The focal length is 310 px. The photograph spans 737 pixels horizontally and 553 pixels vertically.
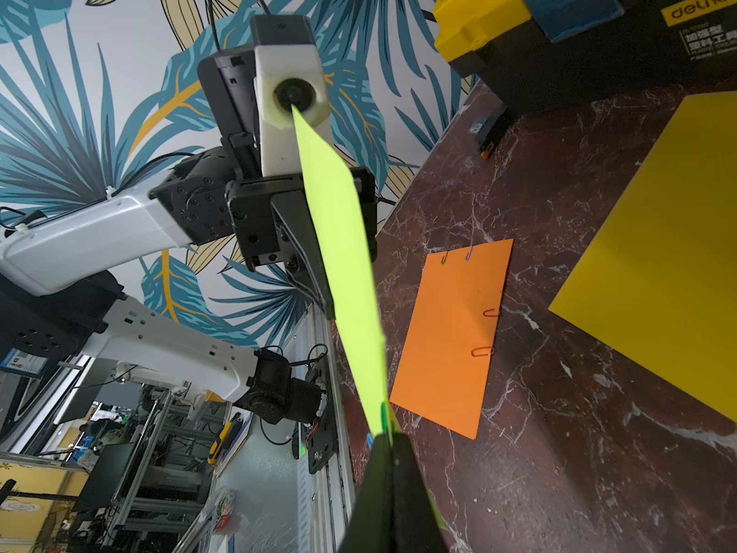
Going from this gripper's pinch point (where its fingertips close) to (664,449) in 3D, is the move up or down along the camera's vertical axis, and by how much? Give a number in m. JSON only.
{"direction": "down", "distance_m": 0.054}

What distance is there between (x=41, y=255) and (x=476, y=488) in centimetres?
45.2

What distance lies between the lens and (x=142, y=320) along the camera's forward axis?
0.415m

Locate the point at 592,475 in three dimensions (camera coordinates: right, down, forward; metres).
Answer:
(0.161, 0.133, 0.214)

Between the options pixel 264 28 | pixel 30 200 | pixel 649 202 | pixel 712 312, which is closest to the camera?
pixel 264 28

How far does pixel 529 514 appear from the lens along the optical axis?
23.8 cm

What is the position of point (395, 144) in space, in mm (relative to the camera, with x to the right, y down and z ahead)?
(63, -276, 687)

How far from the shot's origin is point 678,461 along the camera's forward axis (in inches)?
7.12

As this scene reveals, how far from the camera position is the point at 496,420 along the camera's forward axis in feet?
0.952

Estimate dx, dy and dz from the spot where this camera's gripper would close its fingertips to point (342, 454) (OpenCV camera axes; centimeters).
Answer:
(-4.3, 19.5, 37.0)

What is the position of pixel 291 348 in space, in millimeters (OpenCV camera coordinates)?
(-195, 172, 821)

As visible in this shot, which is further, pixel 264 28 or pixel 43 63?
pixel 43 63

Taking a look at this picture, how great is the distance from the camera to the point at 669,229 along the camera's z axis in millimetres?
228

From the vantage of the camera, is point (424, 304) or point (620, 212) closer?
point (620, 212)

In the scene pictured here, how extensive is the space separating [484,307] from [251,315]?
25.66 inches

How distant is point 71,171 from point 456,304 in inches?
28.32

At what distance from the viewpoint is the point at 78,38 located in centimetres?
51.6

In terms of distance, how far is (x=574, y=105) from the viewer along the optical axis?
14.07 inches

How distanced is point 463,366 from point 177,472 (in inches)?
103.84

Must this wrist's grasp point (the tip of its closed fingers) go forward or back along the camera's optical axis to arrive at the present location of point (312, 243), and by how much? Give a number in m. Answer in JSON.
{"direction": "forward", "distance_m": 0.085}

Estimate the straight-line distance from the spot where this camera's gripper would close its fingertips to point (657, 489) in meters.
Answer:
0.210

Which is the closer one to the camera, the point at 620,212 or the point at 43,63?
the point at 620,212

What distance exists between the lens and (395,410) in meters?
0.413

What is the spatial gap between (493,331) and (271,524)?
1.645 ft

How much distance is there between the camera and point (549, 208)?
332mm

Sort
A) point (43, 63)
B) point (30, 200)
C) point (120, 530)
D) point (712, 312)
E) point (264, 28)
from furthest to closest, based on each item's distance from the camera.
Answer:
point (120, 530)
point (30, 200)
point (43, 63)
point (712, 312)
point (264, 28)

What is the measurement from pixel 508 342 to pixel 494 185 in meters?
0.216
